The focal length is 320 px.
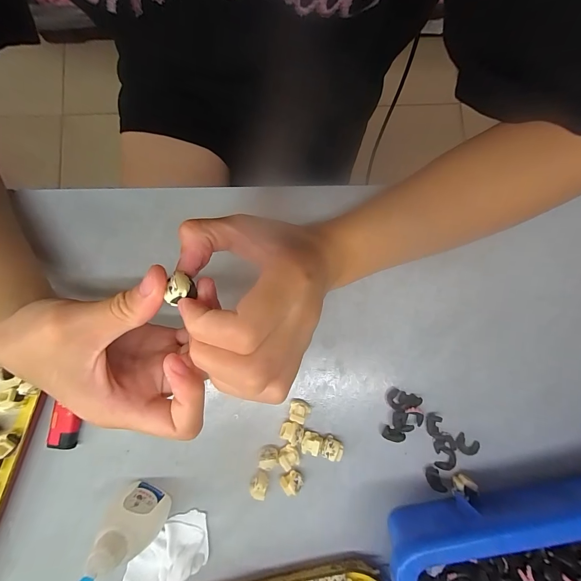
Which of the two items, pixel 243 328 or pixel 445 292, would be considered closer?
pixel 243 328

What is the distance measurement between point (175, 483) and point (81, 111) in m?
1.309

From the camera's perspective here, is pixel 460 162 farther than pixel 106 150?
No

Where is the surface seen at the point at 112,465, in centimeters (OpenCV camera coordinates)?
(-13.2, 13.0, 23.6)

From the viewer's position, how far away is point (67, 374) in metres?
0.153

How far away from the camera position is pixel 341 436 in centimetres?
23.8

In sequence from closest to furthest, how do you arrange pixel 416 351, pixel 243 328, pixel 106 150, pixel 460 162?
1. pixel 243 328
2. pixel 460 162
3. pixel 416 351
4. pixel 106 150

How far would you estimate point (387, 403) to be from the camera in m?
0.238

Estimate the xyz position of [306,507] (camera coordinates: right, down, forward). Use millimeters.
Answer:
(11, 157, 230)

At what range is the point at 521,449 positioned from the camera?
0.236 meters

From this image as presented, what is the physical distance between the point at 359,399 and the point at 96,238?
24.5cm

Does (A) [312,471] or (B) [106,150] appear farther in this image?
(B) [106,150]

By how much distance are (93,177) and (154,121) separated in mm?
891

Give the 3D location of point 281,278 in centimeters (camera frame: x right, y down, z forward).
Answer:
(-0.4, -0.5, 14.4)

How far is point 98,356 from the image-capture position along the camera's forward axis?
15.8cm

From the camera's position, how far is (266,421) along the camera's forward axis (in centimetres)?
24.1

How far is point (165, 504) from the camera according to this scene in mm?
226

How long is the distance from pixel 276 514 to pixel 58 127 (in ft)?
4.288

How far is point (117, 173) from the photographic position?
1158mm

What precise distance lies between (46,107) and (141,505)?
1293 mm

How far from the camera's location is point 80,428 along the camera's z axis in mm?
238

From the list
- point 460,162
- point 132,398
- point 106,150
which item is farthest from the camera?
point 106,150

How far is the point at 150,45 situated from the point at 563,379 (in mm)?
553
